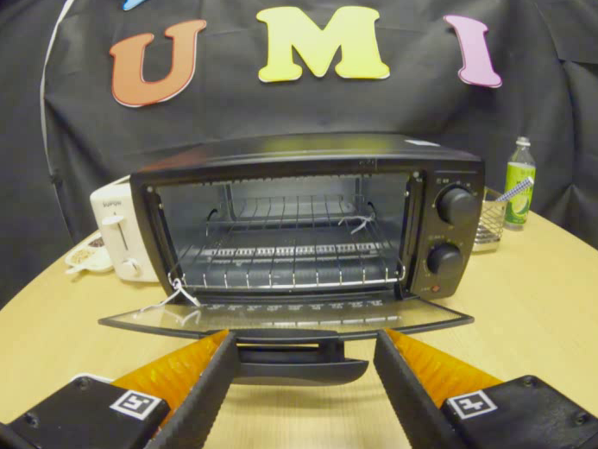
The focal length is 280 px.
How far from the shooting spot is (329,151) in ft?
0.764

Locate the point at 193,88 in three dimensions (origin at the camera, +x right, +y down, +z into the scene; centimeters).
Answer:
(-27.7, -40.9, 62.3)

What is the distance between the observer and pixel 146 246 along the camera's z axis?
0.264 meters

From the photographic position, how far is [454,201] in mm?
209

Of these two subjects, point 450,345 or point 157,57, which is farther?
point 157,57

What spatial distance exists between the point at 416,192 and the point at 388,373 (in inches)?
6.66

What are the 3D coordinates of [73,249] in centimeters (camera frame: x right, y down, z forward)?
(-48.6, 5.6, 46.3)

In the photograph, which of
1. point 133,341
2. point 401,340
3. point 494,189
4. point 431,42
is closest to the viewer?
point 401,340

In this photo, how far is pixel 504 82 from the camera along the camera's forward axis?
59.9cm

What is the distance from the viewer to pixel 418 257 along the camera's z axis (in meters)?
0.247

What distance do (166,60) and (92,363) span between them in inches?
31.74

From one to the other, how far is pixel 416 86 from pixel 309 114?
30.7 centimetres

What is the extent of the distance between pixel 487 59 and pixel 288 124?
2.210 ft

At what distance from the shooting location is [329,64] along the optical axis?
0.617 metres

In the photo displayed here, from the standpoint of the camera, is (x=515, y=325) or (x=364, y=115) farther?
(x=364, y=115)

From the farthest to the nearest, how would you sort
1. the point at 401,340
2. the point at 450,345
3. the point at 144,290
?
1. the point at 144,290
2. the point at 450,345
3. the point at 401,340

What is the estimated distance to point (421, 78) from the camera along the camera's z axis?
24.25 inches

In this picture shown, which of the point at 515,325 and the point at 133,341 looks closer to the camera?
the point at 515,325

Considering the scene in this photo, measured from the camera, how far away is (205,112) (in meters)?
0.646

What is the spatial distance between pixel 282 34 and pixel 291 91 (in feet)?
0.672

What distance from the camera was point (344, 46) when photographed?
0.601 metres

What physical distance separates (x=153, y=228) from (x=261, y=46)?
2.115 feet

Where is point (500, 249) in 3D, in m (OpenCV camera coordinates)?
(0.330, 0.043, 0.378)
